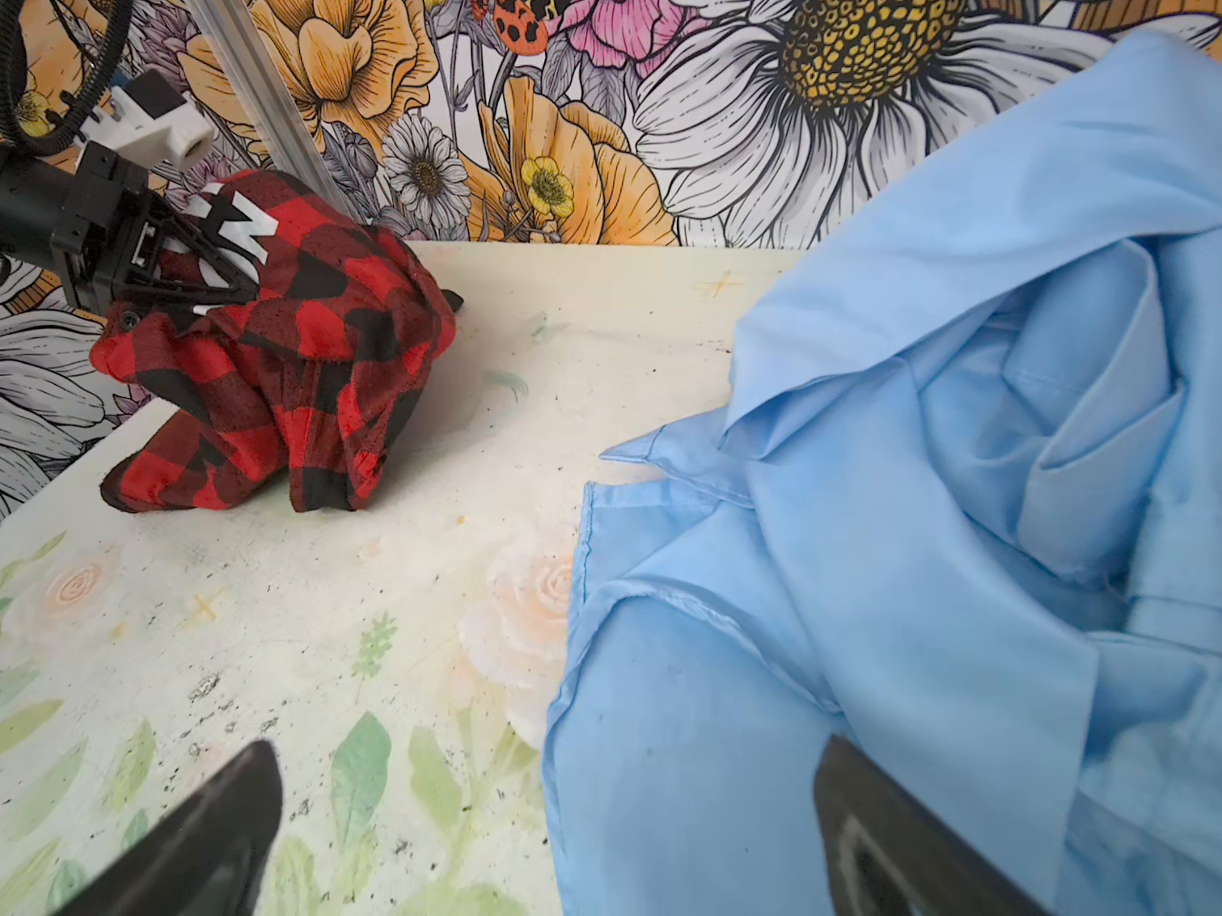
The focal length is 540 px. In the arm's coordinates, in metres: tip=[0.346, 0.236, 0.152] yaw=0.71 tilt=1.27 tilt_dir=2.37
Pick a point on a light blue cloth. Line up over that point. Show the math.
Light blue cloth: at (1022, 560)
Going straight down, the gripper lands at: (656, 904)
Offset right in the picture ≈ 0.146 m
Offset up in the picture ≈ 0.078 m
Picture right, in the arm's axes = (cos(yaw), sin(yaw)) = (cos(0.71), sin(0.71)) = (0.758, 0.652)
Picture up, in the arm's axes = (-sin(yaw), cos(yaw)) = (-0.652, 0.758)
Move = offset right × picture right + offset up × picture up = 0.146 × (0.758, 0.652) + 0.078 × (-0.652, 0.758) = (0.060, 0.154) m
Goal = tip + move = (0.346, 0.236) + (0.060, 0.154) = (0.406, 0.390) m
Distance to move = √(0.060² + 0.154²) = 0.165 m
Lined up before moving (within 0.02 m)? 0.165 ≥ 0.02, so no
